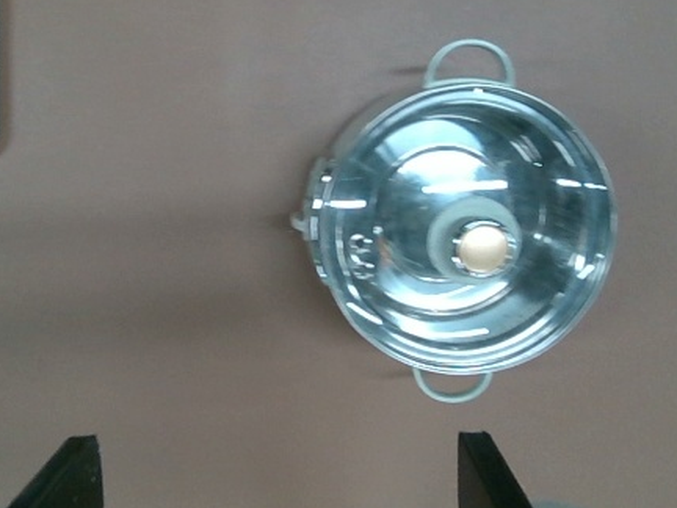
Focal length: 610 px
Operator: i need the depth for the point at x=453, y=10
[millimetres] Return JSON.
Robot: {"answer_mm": 579}
Operator: how much behind the point at x=560, y=179 is the point at x=307, y=279
[millimetres] Return JSON.
Robot: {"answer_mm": 96}
Operator: How far from the camera would you say the point at x=572, y=384 is? [millimetres] Return JSON.
Robot: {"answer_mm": 658}
Operator: From where this photo was taken, how far away is the point at x=264, y=337? [millimetres] Return JSON.
Robot: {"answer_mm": 638}
Operator: distance from camera to the point at x=464, y=97? [millimetres] Return JSON.
Robot: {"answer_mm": 480}
